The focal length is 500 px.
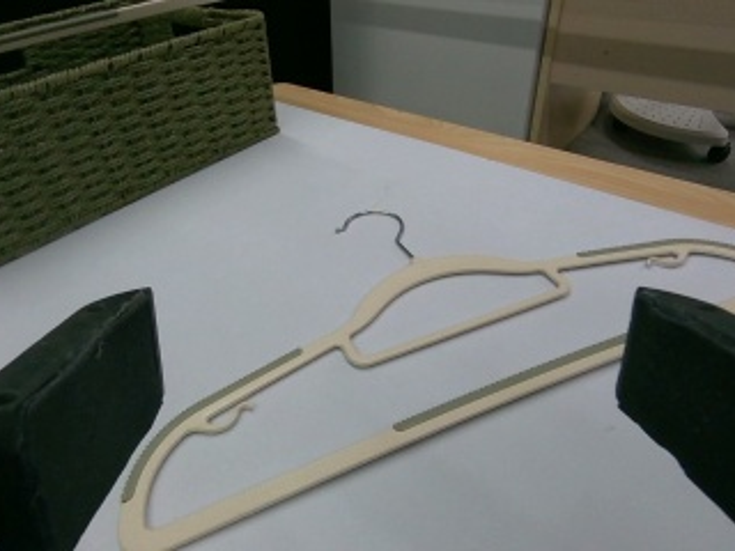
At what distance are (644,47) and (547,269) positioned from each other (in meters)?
1.19

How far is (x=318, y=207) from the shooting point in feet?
1.38

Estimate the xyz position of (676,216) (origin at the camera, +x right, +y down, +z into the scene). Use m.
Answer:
(0.232, -0.044, 0.386)

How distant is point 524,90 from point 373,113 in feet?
3.29

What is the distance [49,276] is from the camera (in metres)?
0.36

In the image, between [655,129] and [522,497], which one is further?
[655,129]

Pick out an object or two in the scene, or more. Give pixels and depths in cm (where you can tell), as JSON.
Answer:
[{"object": "basket", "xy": [63, 115], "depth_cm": 37.4}, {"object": "flat hanger", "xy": [453, 334]}]

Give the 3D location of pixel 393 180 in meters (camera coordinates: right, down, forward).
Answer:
(0.023, -0.086, 0.452)

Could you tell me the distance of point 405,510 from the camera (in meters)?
0.22

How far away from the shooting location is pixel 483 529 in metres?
0.21

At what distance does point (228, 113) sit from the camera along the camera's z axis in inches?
19.08

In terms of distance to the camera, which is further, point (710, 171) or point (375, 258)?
point (710, 171)

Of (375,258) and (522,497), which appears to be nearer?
(522,497)

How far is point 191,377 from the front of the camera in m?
0.28

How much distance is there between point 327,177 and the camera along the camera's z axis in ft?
1.51

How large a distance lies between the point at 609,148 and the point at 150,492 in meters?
1.84

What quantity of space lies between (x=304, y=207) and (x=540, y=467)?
274 millimetres

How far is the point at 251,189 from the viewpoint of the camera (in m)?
0.45
